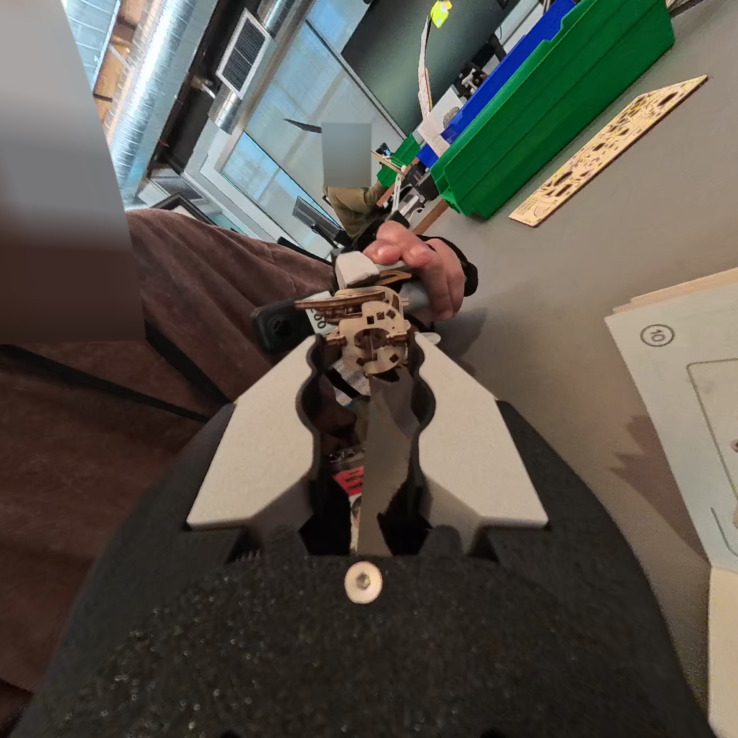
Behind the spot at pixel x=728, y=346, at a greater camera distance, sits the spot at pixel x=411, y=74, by 2.935 m.
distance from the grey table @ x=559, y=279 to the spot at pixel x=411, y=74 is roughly 3.927 m
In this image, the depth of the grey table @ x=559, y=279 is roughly 0.251 m.
